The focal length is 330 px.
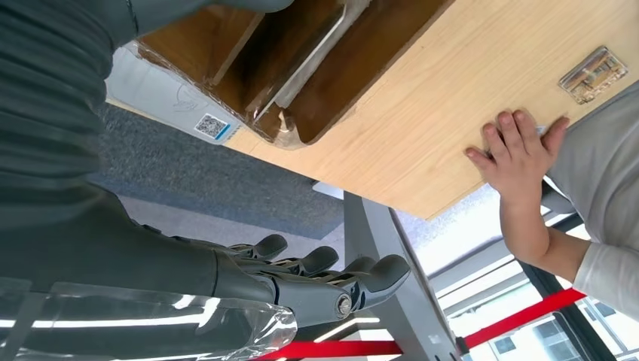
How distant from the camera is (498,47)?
34.2 cm

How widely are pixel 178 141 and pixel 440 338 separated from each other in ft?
4.007

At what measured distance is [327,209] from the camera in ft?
6.174

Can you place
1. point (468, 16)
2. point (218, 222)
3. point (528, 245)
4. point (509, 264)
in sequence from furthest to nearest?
point (509, 264)
point (218, 222)
point (528, 245)
point (468, 16)

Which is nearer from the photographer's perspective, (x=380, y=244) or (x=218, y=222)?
(x=380, y=244)

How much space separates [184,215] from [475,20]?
5.049 feet

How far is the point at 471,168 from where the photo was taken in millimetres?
511

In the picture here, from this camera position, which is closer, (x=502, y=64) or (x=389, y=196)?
(x=502, y=64)

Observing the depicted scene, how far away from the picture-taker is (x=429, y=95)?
370 mm

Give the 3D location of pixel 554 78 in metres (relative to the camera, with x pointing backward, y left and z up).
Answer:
(-0.402, -0.296, 0.133)

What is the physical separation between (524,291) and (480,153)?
432.8 centimetres

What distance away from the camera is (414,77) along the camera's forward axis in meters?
0.343

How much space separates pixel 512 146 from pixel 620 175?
0.393m

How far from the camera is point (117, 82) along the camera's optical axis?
0.773 feet

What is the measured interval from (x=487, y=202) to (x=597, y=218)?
1881mm

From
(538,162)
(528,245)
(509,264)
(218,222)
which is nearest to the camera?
(538,162)

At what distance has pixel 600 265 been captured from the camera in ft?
1.937

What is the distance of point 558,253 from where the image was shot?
24.57 inches

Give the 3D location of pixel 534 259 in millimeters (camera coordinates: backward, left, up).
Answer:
(-643, -431, -149)

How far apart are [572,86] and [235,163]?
3.960ft

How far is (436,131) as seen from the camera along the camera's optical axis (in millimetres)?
423

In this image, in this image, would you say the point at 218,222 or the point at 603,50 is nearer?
the point at 603,50

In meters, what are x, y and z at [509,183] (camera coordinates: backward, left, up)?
(-0.506, -0.298, 0.001)
